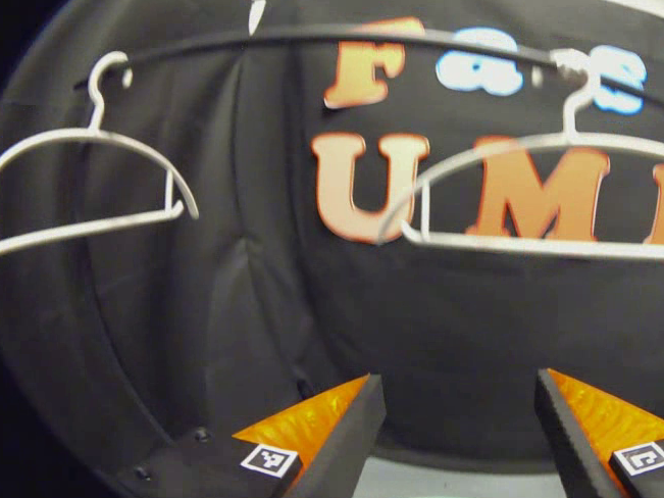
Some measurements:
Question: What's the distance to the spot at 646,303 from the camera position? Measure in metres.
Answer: 0.468 metres

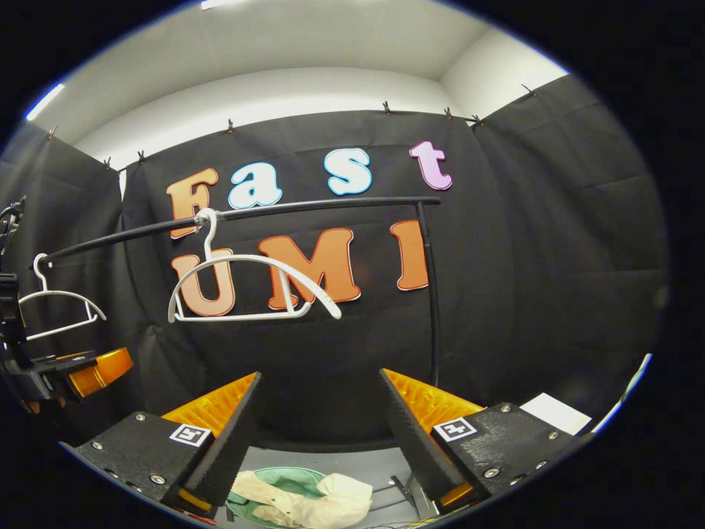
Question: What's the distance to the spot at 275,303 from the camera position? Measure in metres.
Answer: 0.901 metres

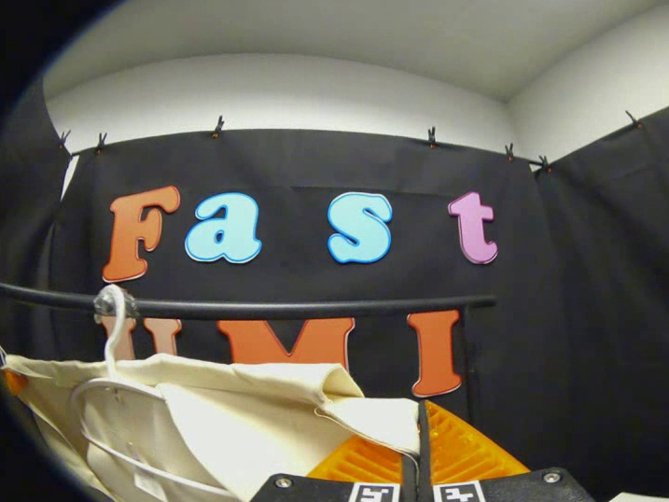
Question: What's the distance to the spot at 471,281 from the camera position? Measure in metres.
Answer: 0.841 metres

